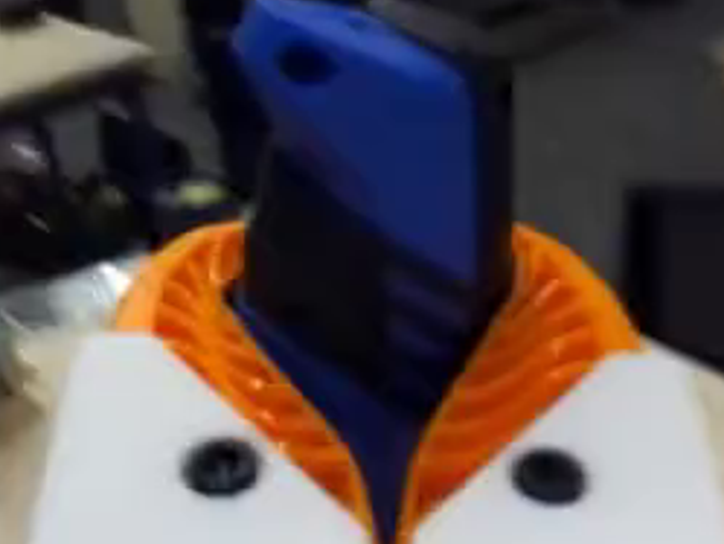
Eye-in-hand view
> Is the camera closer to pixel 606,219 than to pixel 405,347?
nope
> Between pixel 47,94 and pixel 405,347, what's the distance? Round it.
2.0 m
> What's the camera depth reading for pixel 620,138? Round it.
3.6 m
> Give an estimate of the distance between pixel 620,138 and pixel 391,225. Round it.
3.6 m
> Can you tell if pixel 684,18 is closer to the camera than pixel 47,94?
nope
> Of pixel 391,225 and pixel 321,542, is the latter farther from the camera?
nope
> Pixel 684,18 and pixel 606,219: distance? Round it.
2.1 m
